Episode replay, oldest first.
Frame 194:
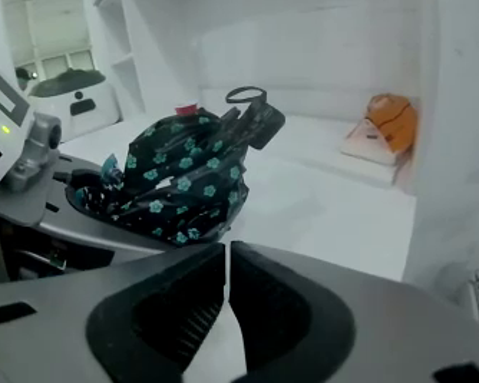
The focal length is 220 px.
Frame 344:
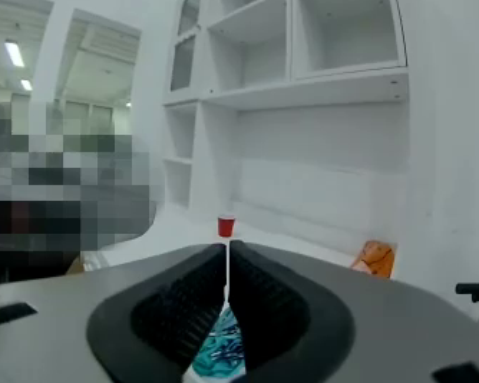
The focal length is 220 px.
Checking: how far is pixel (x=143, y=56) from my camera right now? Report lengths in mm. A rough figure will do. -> 1874 mm
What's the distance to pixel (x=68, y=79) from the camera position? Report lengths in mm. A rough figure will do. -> 2569 mm
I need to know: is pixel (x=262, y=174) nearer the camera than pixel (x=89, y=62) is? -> yep
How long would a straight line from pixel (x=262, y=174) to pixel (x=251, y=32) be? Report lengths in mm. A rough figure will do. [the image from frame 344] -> 636 mm
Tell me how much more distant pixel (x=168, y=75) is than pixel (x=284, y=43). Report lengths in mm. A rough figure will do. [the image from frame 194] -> 173 mm
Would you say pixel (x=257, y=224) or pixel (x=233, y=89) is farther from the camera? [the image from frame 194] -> pixel (x=233, y=89)
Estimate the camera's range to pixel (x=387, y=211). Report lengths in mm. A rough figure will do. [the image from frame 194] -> 257 mm
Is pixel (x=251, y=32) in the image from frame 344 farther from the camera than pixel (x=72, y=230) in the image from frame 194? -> yep
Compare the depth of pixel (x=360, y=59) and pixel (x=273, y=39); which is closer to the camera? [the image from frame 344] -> pixel (x=360, y=59)
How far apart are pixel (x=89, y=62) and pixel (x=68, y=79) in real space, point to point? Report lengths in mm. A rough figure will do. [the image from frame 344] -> 488 mm
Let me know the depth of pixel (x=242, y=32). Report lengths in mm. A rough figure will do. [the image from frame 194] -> 534 mm
